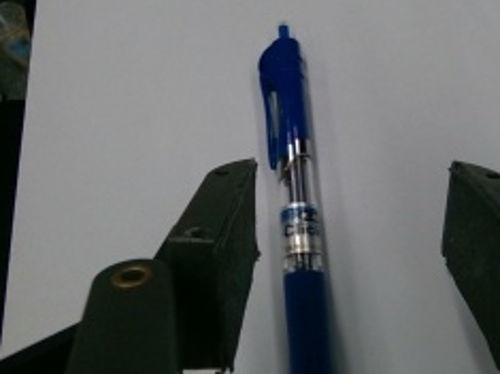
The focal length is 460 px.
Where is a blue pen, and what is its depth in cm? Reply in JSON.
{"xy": [281, 81], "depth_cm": 16.1}
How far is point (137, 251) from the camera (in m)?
0.146
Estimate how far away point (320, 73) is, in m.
0.175
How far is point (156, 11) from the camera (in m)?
0.193
